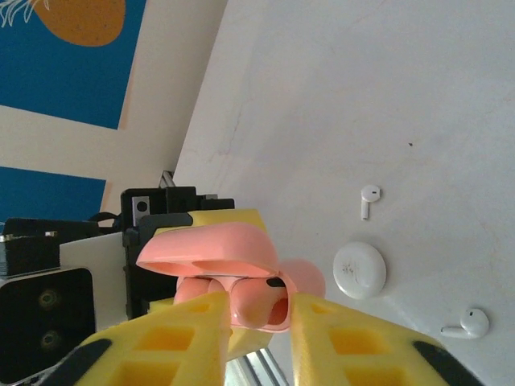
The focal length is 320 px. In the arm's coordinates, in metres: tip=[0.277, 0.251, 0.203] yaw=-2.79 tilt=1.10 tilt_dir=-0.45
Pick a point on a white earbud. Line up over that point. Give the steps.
White earbud: at (475, 322)
Going straight down, the gripper lands at: (496, 285)
Gap right in the picture ≈ -0.015 m
Gap up in the picture ≈ -0.023 m
Picture right, in the arm's axes = (cos(yaw), sin(yaw)) = (cos(-2.79), sin(-2.79)) = (-0.939, -0.344)
Picture up, in the arm's axes = (-sin(yaw), cos(yaw)) = (0.344, -0.939)
Move = gap right * picture right + gap up * picture up = -0.015 * (-0.939, -0.344) + (-0.023) * (0.344, -0.939) = (0.006, 0.027) m
Target = tip + move = (0.277, 0.251) + (0.006, 0.027) = (0.283, 0.278) m
Length of the move = sqrt(0.006^2 + 0.027^2) = 0.028 m
Lined up to begin with (within 0.02 m)? 0.028 >= 0.02, so no
